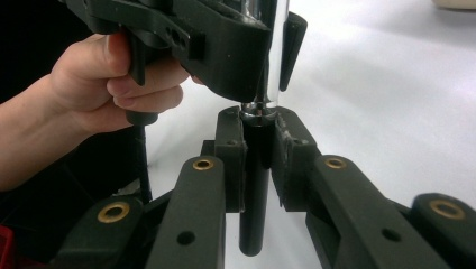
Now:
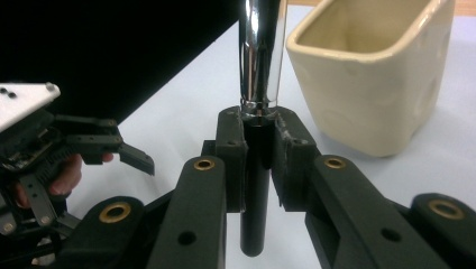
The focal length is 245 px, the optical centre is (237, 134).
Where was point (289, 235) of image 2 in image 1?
[395, 115]
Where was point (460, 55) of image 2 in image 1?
out of view
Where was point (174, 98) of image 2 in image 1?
hidden
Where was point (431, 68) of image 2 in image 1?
out of view
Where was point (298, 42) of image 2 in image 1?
out of view
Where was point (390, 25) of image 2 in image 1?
out of view
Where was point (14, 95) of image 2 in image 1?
out of view
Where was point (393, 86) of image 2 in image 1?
out of view
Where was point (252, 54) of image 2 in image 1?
moved
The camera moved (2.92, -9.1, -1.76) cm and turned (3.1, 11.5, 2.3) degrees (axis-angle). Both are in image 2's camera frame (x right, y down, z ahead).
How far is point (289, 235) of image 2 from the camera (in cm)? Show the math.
Match in image 1: (395, 115)
Lens distortion: small
With the camera's turn undone = (395, 115) rotated by (-3.1, -11.5, -2.3) degrees = (332, 125)
Parallax in y = 125 - 235 = -110 px
Pixels from centre = 125 - 134 = -9 px
Depth = (focal length * move down - pixels from centre * move ahead) / parallax = (245 * (-9.1) - (-9) * (-1.76)) / (-110) = (-2229.5 - 15.84) / (-110) = -2245.34 / (-110) = 20.4 cm
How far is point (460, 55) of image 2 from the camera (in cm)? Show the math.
Match in image 1: out of view, so can't triangulate
Estimated depth ≈ 22.8 cm
